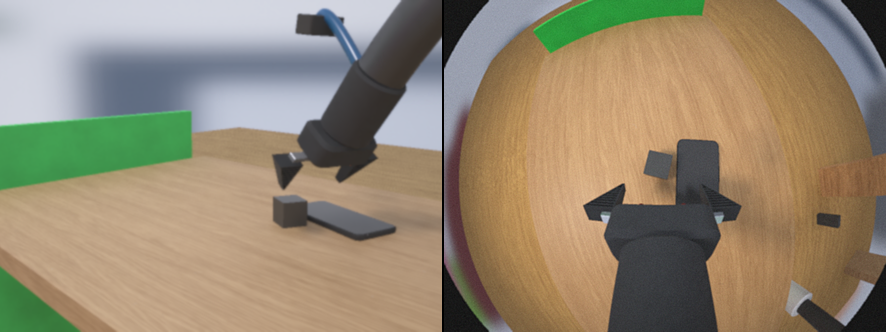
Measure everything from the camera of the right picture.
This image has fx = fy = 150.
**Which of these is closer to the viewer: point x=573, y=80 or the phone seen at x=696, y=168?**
phone seen at x=696, y=168

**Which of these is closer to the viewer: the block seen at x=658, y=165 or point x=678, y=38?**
block seen at x=658, y=165

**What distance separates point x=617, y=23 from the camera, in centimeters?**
32.2

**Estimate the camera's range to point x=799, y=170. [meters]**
0.861

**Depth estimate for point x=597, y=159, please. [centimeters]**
24.0

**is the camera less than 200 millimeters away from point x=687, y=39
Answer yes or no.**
no

